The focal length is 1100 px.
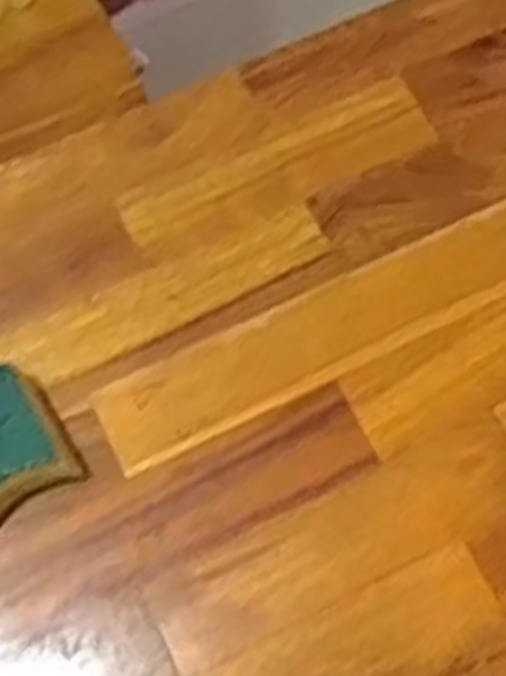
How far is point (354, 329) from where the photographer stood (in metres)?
0.569

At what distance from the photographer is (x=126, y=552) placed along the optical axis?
0.535 metres

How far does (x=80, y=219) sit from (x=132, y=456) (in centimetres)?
13.9

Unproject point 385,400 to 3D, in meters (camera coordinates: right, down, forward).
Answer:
(0.067, 0.031, 0.552)

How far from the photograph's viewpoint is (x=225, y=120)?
0.626 m

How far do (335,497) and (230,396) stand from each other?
2.94 inches

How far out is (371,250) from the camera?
1.922 feet

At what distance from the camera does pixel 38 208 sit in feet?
2.020

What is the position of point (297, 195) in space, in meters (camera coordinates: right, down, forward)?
(0.025, -0.077, 0.599)

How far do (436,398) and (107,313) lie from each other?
0.177m

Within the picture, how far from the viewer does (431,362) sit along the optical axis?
1.828 feet

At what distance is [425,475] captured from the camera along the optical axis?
534 mm

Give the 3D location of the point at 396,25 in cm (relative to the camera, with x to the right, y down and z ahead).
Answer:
(8.4, -18.3, 63.9)

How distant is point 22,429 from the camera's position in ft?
1.733

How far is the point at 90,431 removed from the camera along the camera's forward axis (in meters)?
0.561

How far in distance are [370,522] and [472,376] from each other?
0.092 m
